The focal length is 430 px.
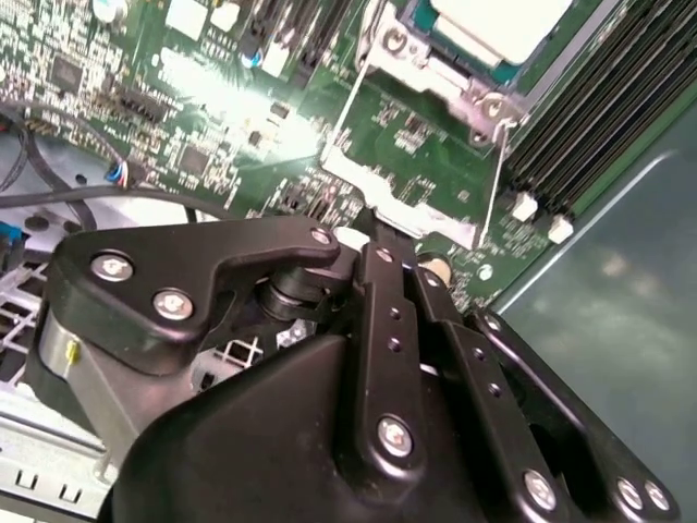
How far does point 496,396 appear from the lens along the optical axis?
0.084 meters

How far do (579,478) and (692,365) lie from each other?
150 mm

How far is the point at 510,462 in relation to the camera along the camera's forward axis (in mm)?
67

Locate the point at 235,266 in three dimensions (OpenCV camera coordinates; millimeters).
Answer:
(-23, 1, 90)

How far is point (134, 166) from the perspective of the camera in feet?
0.638

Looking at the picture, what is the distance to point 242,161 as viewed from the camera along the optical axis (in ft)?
0.628

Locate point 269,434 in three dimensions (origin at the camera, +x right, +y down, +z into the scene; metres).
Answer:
(-0.011, 0.025, 0.062)

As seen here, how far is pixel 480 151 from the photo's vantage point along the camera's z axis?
184mm

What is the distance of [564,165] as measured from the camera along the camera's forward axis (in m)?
0.183

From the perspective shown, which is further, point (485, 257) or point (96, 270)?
point (485, 257)

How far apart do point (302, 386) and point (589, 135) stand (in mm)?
166

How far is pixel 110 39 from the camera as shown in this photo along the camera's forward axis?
0.547 feet

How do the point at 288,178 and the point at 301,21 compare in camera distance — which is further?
the point at 288,178

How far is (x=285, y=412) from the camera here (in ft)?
0.217

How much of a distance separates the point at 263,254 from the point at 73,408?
1.80 inches

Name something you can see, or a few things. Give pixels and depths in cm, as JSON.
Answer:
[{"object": "cpu", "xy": [497, 25], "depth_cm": 15.1}]

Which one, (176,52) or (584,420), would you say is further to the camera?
(176,52)

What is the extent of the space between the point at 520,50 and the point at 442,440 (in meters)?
0.141
